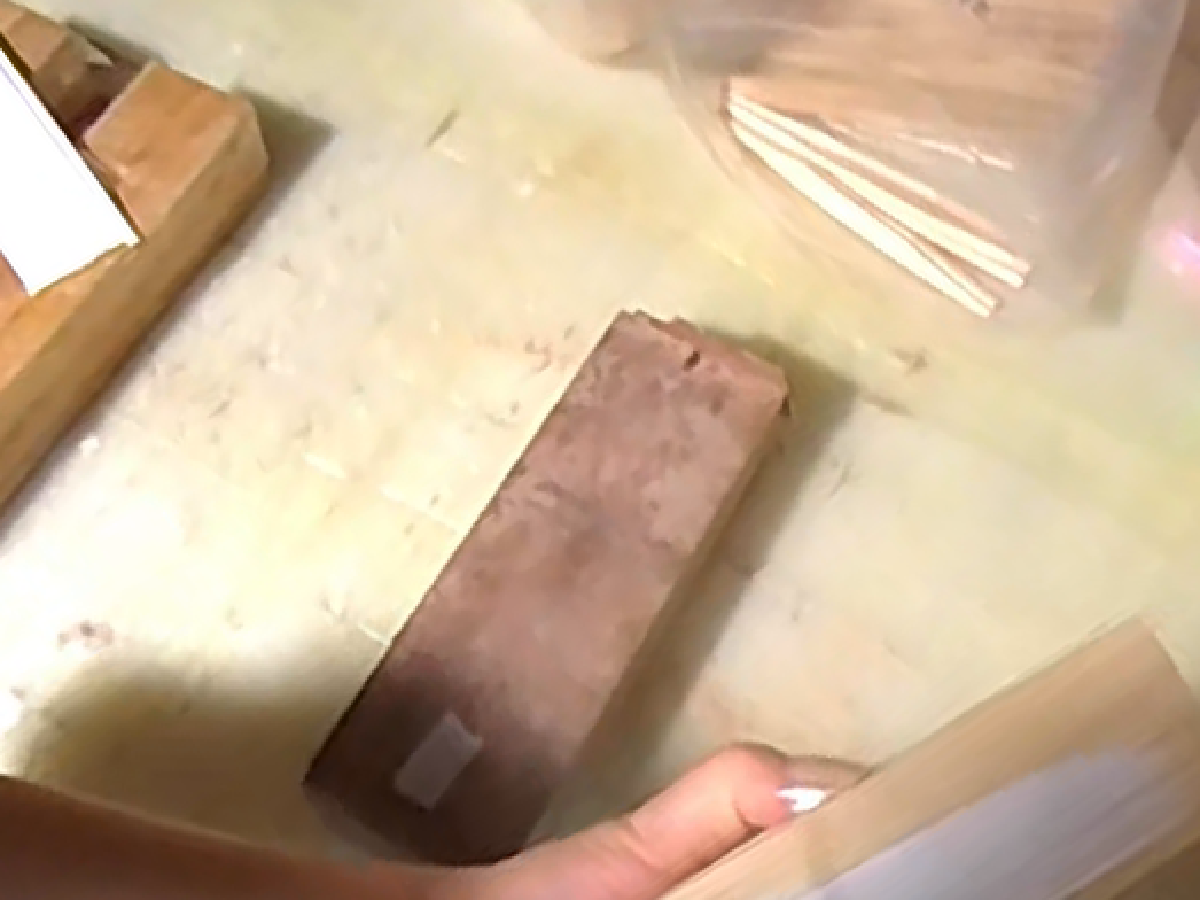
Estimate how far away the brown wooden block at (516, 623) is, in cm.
59.1
